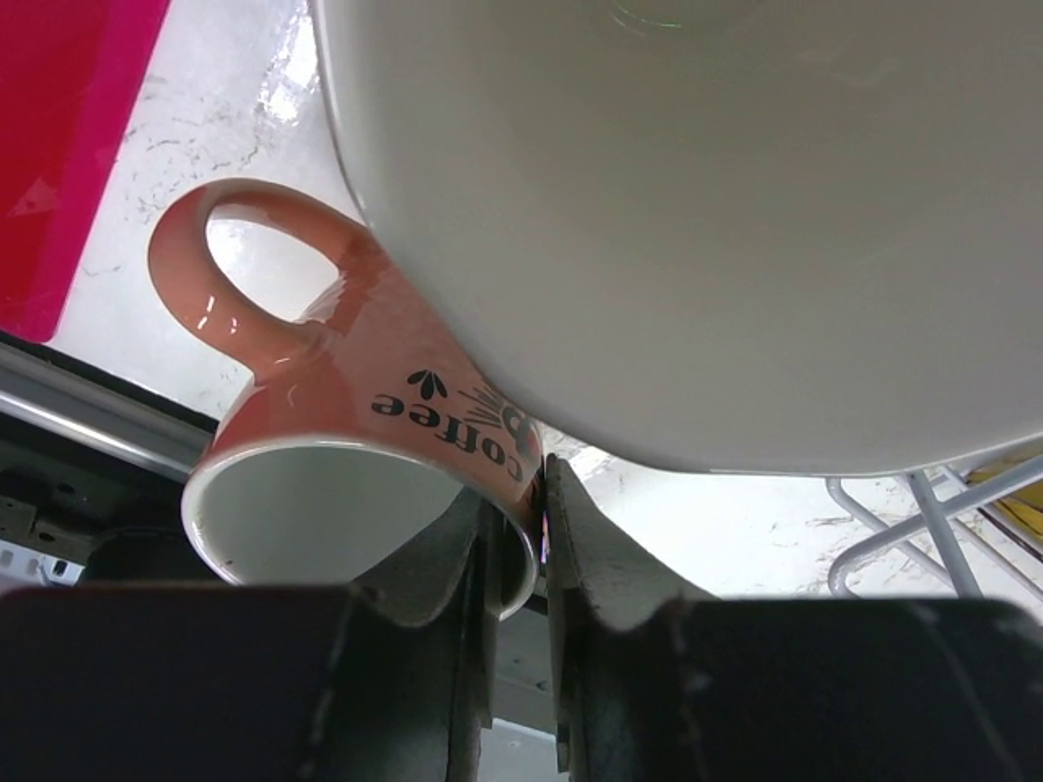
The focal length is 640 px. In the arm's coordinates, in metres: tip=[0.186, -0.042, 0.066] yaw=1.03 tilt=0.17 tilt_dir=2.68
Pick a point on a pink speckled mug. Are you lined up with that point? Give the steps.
Pink speckled mug: at (367, 416)
Going straight down, the gripper lands at: (523, 473)
Offset right in the image ≈ -0.024 m
Offset up in the image ≈ 0.042 m
Image right, in the arm's axes = (cos(yaw), sin(yaw)) = (cos(1.03), sin(1.03)) = (0.515, 0.857)
Image up, in the arm's axes = (-sin(yaw), cos(yaw)) = (-0.857, 0.515)
Move = offset right * image right + offset up * image up = -0.024 * (0.515, 0.857) + 0.042 * (-0.857, 0.515) = (-0.048, 0.001) m
Goal = tip + move = (0.186, -0.042) + (-0.048, 0.001) = (0.138, -0.041) m
Distance to move = sqrt((-0.048)^2 + 0.001^2) = 0.048 m
Lined up (within 0.02 m)? 0.048 >= 0.02, so no
